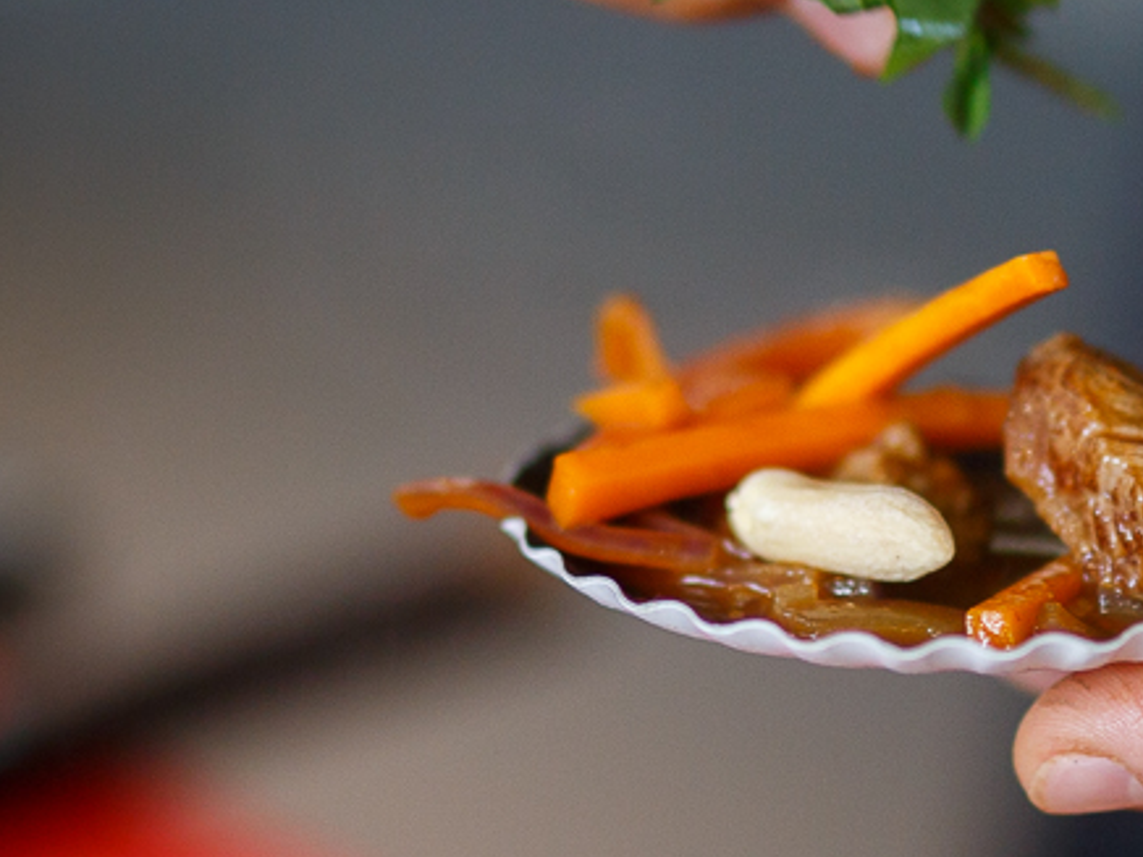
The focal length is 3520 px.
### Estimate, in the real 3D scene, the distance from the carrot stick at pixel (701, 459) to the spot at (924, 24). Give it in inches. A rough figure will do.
2 in

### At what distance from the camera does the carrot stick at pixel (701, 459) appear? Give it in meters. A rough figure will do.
0.37 m

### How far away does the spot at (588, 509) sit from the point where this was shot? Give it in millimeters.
356 mm

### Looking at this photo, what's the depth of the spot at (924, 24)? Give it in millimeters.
368 mm

